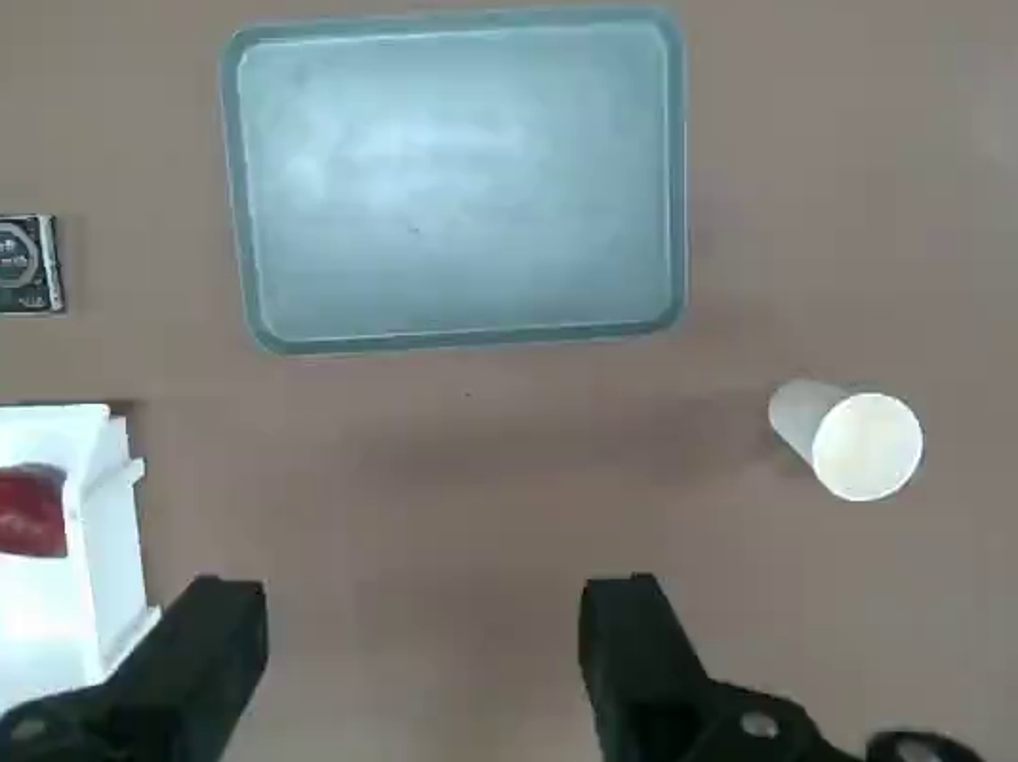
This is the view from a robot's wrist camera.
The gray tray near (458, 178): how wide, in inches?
9.8
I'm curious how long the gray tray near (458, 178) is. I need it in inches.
13.8
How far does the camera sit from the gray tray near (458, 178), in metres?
0.572
